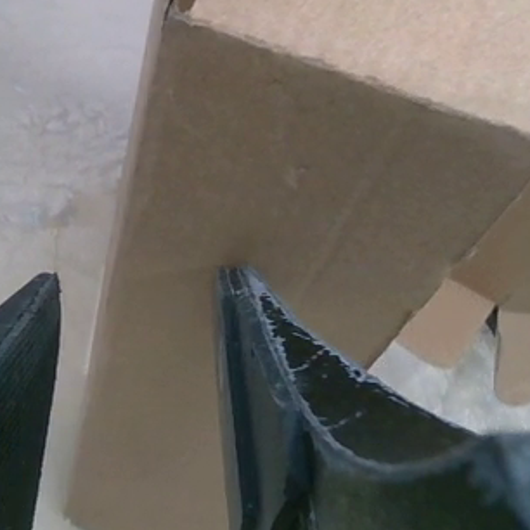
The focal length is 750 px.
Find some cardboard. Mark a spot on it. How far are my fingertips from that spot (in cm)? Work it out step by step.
Where the fingertips would meet: at (147, 279), depth ~ 14.8 cm
Cardboard: at (366, 66), depth ~ 10.8 cm
Ahead = object depth - fingertip depth = 10.8 - 14.8 = -4.0 cm
Right of the fingertips ~ 3.4 cm
Down from the fingertips ~ -3.7 cm
Total distance = sqrt(ahead**2 + right**2 + down**2) = sqrt((-4.0)**2 + 3.4**2 + (-3.7)**2) = 6.4 cm
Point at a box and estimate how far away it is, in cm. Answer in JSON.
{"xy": [350, 134], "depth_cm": 11.6}
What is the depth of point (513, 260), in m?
0.37
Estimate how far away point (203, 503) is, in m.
0.24
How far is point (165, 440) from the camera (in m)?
0.21
